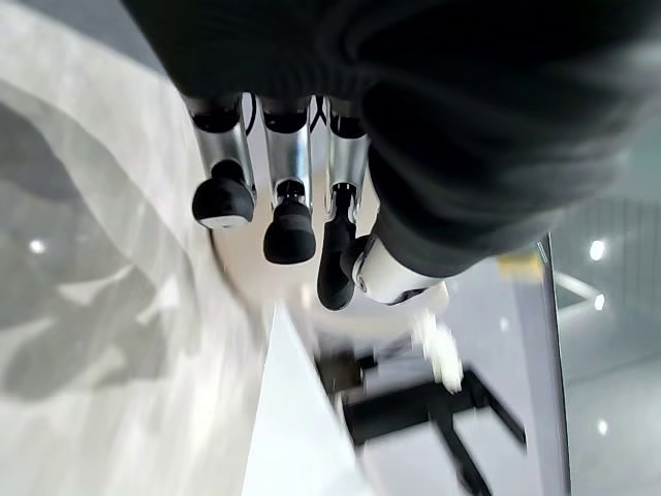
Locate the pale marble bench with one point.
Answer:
[93,310]

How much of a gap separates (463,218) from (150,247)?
106 millimetres

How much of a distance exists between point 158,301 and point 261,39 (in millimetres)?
91

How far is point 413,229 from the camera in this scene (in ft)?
0.222

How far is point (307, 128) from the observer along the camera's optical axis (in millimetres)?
131

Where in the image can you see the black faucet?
(413, 402)

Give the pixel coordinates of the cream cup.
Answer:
[300, 300]

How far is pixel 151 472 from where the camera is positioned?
87mm

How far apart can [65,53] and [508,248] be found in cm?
14.0

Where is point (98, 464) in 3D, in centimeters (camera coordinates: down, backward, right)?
(4.4, -7.2, -5.3)

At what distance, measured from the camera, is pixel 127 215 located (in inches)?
4.22

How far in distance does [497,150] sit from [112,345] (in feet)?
0.328

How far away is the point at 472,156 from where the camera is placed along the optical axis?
0.052 m

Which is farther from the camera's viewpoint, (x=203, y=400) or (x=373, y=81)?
(x=203, y=400)

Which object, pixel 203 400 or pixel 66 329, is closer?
pixel 66 329

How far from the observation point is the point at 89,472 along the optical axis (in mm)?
69

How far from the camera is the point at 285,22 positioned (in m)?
0.051

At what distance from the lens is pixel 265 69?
6.2 cm

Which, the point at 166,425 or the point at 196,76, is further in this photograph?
the point at 166,425

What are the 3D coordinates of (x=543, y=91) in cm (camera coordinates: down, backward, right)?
(-2.4, -4.4, 2.9)
